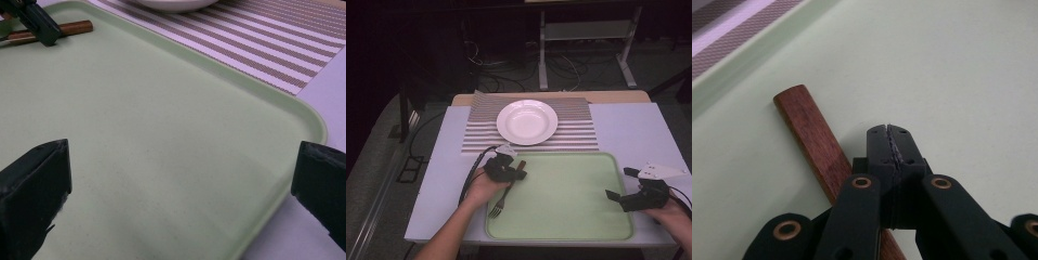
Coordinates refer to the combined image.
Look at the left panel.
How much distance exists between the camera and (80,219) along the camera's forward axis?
13.4 centimetres

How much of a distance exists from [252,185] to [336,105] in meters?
0.112

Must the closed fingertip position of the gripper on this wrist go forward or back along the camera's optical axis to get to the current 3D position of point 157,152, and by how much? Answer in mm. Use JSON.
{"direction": "forward", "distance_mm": 54}

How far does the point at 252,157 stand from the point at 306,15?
0.256 metres

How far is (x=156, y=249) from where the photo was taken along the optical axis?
0.124 metres

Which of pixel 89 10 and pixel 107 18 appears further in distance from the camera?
pixel 89 10

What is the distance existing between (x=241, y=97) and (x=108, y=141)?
4.54 inches

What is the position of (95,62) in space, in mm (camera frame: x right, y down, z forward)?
(-82, -71, 242)

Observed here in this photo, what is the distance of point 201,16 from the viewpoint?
1.040 ft

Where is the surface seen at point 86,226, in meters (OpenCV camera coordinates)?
(-0.050, 0.055, 0.132)

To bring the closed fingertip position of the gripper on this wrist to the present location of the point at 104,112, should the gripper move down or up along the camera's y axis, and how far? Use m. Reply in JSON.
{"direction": "up", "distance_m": 0.023}

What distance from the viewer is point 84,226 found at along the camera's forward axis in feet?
0.433

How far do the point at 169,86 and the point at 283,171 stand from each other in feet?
0.377

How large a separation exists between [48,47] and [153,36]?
12.5 cm

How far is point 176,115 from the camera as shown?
0.190m

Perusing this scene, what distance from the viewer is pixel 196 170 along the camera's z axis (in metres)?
0.156

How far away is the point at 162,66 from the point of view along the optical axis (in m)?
0.235

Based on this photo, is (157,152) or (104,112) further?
(104,112)

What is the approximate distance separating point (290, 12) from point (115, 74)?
0.255 meters

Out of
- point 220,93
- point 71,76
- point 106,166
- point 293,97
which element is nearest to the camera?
point 106,166

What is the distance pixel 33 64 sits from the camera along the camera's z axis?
0.243m

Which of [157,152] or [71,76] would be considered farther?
[71,76]

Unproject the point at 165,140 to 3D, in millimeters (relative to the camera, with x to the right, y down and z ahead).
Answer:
(-6, 8, 173)

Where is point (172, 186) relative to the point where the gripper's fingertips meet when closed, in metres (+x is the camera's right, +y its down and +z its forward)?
(-0.002, 0.027, 0.036)

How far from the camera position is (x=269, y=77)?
226 mm

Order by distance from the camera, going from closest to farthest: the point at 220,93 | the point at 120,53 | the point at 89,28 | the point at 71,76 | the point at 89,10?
the point at 220,93 < the point at 71,76 < the point at 120,53 < the point at 89,28 < the point at 89,10

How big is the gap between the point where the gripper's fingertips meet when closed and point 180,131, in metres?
0.066
